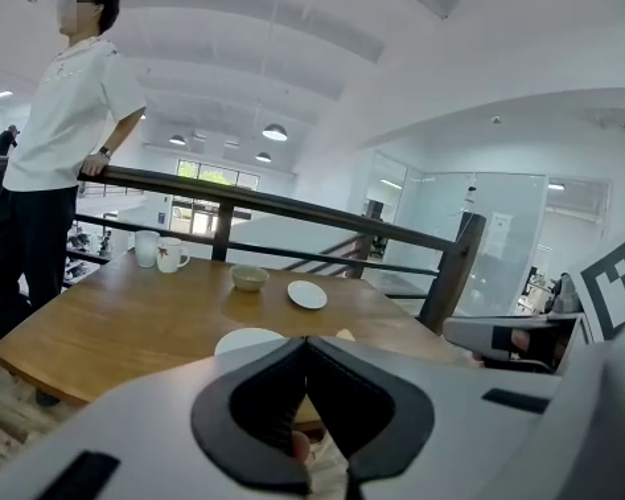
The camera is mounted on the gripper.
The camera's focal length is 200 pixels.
Q: What's the length of the vector from pixel x=370, y=368 to the plate at x=249, y=339 (mm)? Digits only.
A: 349
Q: What's the distance to the plate at x=249, y=339 from the camera position (mm)? Digits only.
A: 363
Q: Estimate the distance from the camera to pixel x=370, y=368. [mm] Digits only.
A: 74
Q: Relative to the camera, is pixel x=144, y=171 farther off than pixel x=216, y=291? True or false?
A: True.
Q: What's the camera-distance offset of pixel x=291, y=154 beyond pixel x=451, y=103 (mm)? Digits only.
A: 3478
Q: Give the depth of pixel x=136, y=310 relative to the camera. [mm] Digits only.
A: 324
Q: what is distance between pixel x=291, y=154 and pixel x=144, y=171
[mm] Digits only.
A: 4807
